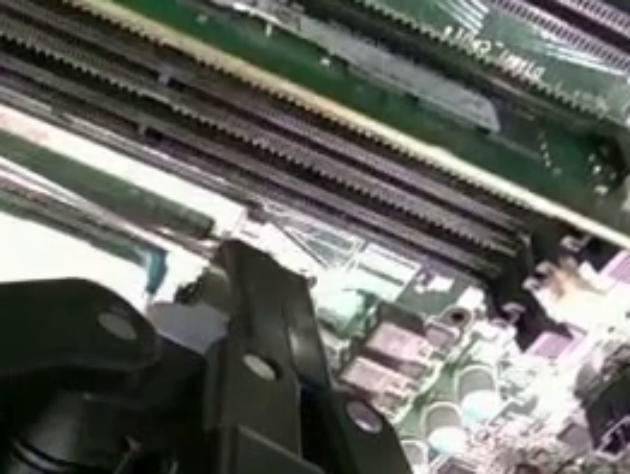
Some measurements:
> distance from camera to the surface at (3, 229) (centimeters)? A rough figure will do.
I'd say 17 centimeters.
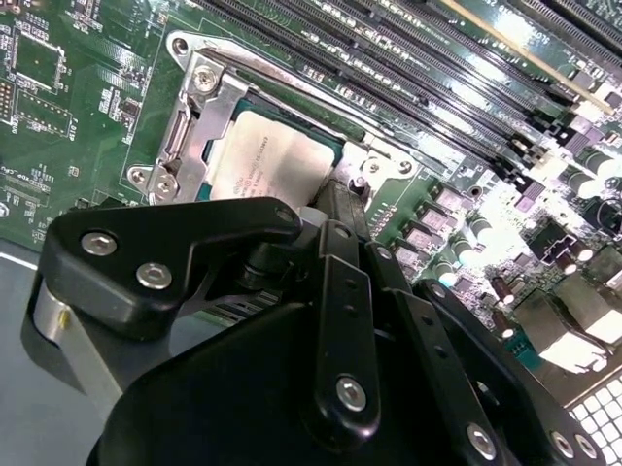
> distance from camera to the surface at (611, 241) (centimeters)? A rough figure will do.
I'd say 17 centimeters.
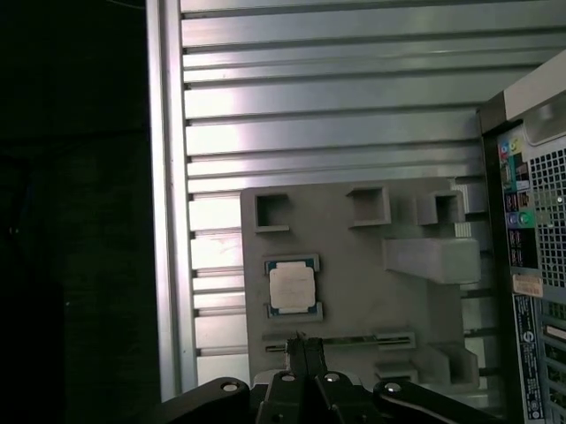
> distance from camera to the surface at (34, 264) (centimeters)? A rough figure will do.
I'd say 120 centimeters.
